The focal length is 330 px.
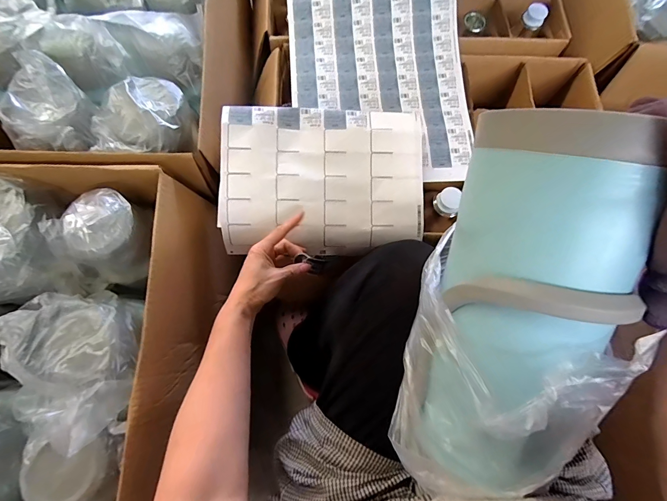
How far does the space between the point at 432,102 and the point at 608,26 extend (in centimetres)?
37.5

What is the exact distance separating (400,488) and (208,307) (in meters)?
0.35

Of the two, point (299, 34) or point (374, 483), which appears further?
point (299, 34)

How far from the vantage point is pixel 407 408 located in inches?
12.46

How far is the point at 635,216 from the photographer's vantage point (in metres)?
0.21

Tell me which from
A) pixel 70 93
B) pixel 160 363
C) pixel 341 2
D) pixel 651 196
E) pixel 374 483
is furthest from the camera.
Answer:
pixel 341 2

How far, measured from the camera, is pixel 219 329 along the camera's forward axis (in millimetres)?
396

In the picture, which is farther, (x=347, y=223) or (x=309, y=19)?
(x=309, y=19)

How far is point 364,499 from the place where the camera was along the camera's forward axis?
1.143 feet

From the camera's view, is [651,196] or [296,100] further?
[296,100]

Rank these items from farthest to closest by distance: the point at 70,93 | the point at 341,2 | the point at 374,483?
the point at 341,2, the point at 70,93, the point at 374,483

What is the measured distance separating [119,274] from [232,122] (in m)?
0.29

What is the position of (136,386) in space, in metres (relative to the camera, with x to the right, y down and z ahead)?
(-0.228, 0.157, 0.385)

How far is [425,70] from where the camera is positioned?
0.60m

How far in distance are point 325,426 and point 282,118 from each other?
17.12 inches

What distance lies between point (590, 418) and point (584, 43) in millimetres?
743

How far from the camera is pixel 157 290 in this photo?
0.43 m

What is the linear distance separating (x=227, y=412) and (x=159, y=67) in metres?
0.55

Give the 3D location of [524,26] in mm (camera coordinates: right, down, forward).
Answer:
(378, -444, 659)

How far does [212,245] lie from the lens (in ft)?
1.75

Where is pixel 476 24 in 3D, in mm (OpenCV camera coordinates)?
(287, -453, 666)

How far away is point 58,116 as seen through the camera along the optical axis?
485 mm

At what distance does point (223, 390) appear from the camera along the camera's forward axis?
36.2 cm
